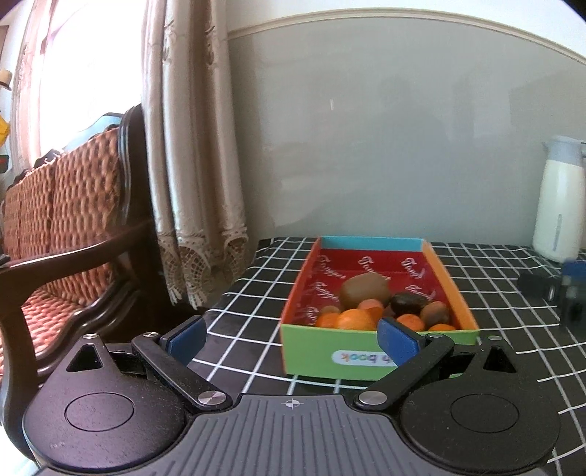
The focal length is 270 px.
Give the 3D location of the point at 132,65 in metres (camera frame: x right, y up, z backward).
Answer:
(-0.579, 0.676, -0.683)

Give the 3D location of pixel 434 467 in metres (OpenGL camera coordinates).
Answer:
(0.027, -0.041, -0.035)

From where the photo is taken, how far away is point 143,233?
572 millimetres

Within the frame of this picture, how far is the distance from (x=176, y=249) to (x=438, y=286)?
1.639ft

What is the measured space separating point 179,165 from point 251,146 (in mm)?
180

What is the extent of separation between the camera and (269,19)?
0.475 m

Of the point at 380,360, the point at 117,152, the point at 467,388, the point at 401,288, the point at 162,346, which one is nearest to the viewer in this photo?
the point at 467,388

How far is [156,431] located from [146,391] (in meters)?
0.016

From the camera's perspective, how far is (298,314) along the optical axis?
26.8 centimetres

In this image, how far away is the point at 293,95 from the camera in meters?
0.531

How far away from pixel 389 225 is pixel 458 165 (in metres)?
0.204

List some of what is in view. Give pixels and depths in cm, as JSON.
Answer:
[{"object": "woven cushion", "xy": [62, 219], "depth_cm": 65.2}, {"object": "dark fruit", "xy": [408, 304], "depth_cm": 26.4}, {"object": "colourful cardboard box", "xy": [322, 353], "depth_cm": 20.4}, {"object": "brown kiwi", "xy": [364, 290], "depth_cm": 28.7}, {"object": "small brown fruit", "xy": [433, 312], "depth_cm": 23.7}, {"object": "curtain", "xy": [193, 146], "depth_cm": 52.2}]

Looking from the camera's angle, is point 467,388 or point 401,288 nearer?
point 467,388

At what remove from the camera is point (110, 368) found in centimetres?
6.4

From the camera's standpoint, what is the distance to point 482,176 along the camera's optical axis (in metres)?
0.466

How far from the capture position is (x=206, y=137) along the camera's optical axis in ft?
1.795

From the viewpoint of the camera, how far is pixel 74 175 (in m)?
0.617
